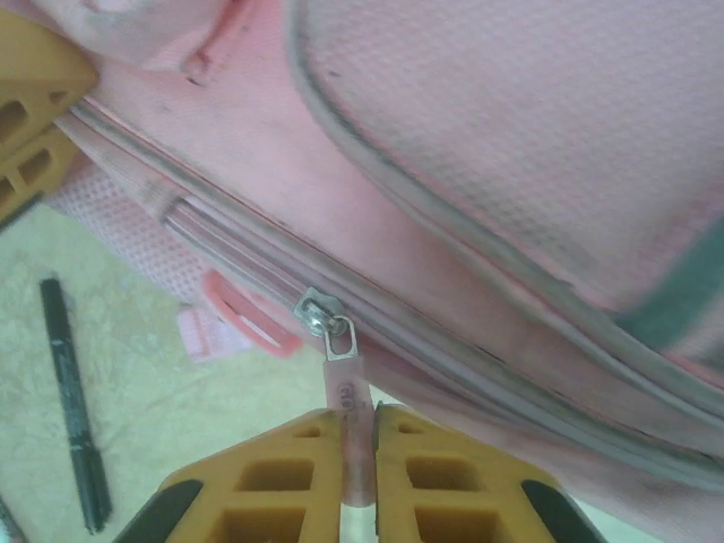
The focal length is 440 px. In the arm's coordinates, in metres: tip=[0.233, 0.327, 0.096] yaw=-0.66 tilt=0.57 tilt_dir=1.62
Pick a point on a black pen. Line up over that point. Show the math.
Black pen: at (92, 481)
Spot straight below the gripper: (450, 357)
Error right in the picture ≈ -0.192 m
Error up in the picture ≈ -0.081 m
Picture right, in the arm's axes = (cos(yaw), sin(yaw)) = (cos(-0.66), sin(-0.66)) = (0.790, -0.613)
Picture up, in the arm's axes = (-sin(yaw), cos(yaw)) = (0.613, 0.790)
Move = error right × picture right + error up × picture up = -0.192 × (0.790, -0.613) + (-0.081) × (0.613, 0.790) = (-0.201, 0.054) m
New position = tip + move = (0.233, 0.327) + (-0.201, 0.054) = (0.032, 0.381) m
Distance to move = √((-0.201)² + 0.054²) = 0.208 m
Lined up already (within 0.02 m)? 0.208 ≥ 0.02, so no
